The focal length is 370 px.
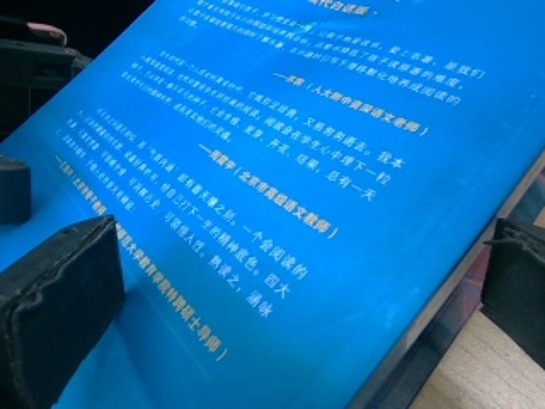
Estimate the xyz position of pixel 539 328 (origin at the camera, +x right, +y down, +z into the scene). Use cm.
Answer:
(5.0, 2.3, 6.9)

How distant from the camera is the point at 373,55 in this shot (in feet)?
0.380

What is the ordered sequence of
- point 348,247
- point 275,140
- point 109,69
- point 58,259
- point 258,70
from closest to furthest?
point 58,259 < point 348,247 < point 275,140 < point 258,70 < point 109,69

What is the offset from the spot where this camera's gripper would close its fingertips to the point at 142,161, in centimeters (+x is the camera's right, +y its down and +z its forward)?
(-5.1, -2.1, 0.9)

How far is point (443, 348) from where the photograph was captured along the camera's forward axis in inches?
5.10

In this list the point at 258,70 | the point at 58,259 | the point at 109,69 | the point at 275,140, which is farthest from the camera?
the point at 109,69

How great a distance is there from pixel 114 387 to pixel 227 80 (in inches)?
3.95

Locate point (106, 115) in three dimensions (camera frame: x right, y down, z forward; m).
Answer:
(-0.065, -0.035, 0.143)

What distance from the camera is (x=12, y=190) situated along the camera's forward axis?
11.3 centimetres

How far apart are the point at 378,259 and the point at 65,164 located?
0.116 metres

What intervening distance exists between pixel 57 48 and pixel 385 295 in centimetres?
20.0

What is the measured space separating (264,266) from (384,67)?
71mm

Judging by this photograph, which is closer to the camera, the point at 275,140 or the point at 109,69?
the point at 275,140

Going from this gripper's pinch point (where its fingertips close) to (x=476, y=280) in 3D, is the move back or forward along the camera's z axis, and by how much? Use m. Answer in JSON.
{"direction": "forward", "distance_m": 0.024}

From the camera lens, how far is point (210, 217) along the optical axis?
10.0 centimetres

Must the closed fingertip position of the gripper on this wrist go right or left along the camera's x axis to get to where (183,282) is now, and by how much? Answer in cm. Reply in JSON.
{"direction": "left", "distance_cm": 3.0}

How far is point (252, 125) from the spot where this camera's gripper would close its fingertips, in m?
0.034

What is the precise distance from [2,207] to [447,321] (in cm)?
15.3

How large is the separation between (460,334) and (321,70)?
0.122 m

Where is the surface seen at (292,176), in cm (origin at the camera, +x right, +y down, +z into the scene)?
(0.5, -0.8, 9.9)

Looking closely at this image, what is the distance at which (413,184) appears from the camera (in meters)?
0.088

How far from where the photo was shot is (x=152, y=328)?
0.253 ft

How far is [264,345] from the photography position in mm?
77

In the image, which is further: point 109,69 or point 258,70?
point 109,69

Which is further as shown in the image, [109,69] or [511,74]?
[109,69]

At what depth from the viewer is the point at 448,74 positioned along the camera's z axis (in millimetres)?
103

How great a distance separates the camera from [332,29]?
129mm
